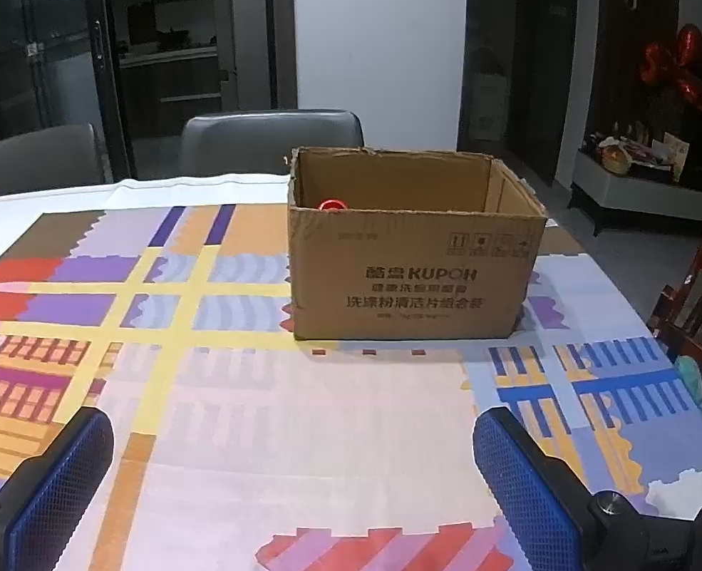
Query: Does pixel (x=328, y=62) sit beyond the 0.83 m mark from the camera?
Result: yes
Query: Tell me whether pixel (x=165, y=547) is closer to the camera than pixel (x=290, y=440).
Result: yes
Query: Pixel (x=489, y=94) or pixel (x=347, y=433), which one's closer?
Result: pixel (x=347, y=433)
Query: Compute the depth of pixel (x=447, y=399) in camera coordinates. In metres, please.
Result: 0.384
Query: From this vantage point, how far off is pixel (x=308, y=458) in metres?
Result: 0.328
Query: What's the distance between pixel (x=489, y=94) and pixel (x=447, y=399) in metres?
Result: 3.585
Query: how far is pixel (x=347, y=433) from pixel (x=308, y=458) in real life
In metres, please.
Result: 0.040
